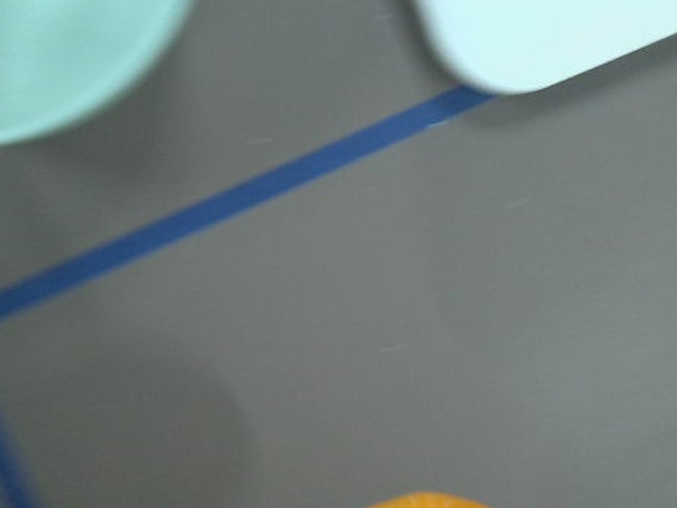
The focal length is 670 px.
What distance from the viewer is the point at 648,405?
0.883 ft

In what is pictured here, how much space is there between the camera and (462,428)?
10.25 inches

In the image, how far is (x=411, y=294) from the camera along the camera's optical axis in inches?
10.16

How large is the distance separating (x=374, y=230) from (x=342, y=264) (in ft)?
0.058

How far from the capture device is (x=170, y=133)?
0.814 ft

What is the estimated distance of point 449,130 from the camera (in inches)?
10.22

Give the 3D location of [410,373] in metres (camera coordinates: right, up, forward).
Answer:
(0.028, -0.047, 0.258)

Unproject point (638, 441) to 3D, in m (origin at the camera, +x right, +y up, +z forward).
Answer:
(0.125, -0.078, 0.269)

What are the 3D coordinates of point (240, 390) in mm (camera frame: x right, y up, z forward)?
(-37, -51, 251)

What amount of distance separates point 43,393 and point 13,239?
0.056m

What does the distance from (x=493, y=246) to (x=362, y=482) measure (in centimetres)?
10.5

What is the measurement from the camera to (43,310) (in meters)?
0.243

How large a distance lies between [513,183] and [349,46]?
83 mm

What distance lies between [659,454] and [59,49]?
0.276 meters

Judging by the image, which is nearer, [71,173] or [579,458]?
[71,173]

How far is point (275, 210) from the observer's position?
0.252 meters

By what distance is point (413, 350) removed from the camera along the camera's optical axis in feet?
0.847

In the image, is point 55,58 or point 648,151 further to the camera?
point 648,151

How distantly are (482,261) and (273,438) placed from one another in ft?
0.347

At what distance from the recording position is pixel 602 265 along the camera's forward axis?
0.267 metres

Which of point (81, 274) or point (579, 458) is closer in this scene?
point (81, 274)
